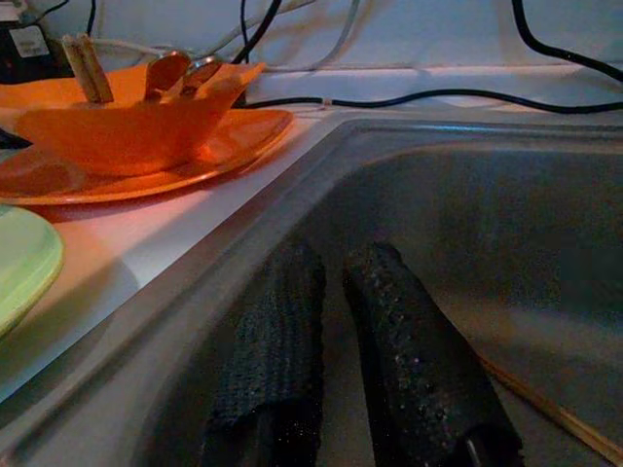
(1) Determine whether the chopstick located at (545, 410) is positioned at a distance of less than 160 mm from the camera.
Solution: nope
(2) Camera-to-point (187, 267) range? Roughly is fine.
Solution: Depth: 167 mm.
(3) What's the camera's distance to point (382, 189)? Roughly is fine.
Solution: Close to 279 mm.
(4) point (518, 337) further than 700 mm from cam
Solution: nope
(5) In this image, which is closer: point (492, 297) or point (575, 155)?
Solution: That would be point (575, 155).
(6) How much distance separates the camera from point (101, 369)? Roughly is fine.
Solution: Its depth is about 118 mm.
(7) Work out how far point (604, 147) is from the camera's viewpoint. Roughly is fine.
Solution: Its depth is about 267 mm.
(8) Measure the straight-line distance from the chopstick located at (545, 410) to point (187, 267). Roughly is fine.
Solution: I'd say 286 mm.
